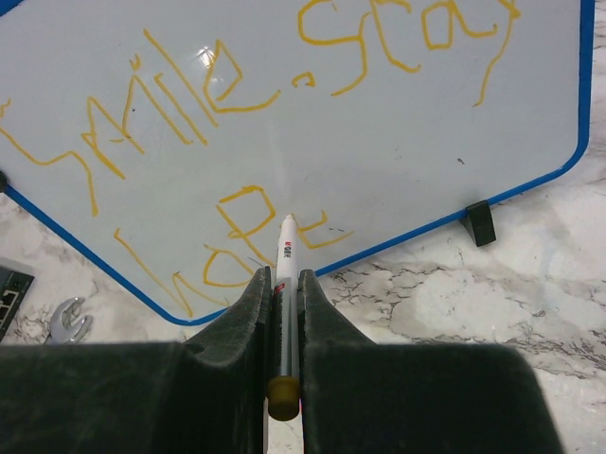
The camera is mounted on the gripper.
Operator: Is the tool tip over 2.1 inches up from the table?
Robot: yep
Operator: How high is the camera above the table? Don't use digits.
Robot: ten inches
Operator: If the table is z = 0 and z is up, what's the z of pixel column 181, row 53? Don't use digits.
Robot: seven inches
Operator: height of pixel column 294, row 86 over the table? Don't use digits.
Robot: five inches
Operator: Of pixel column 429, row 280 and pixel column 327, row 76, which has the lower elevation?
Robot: pixel column 429, row 280
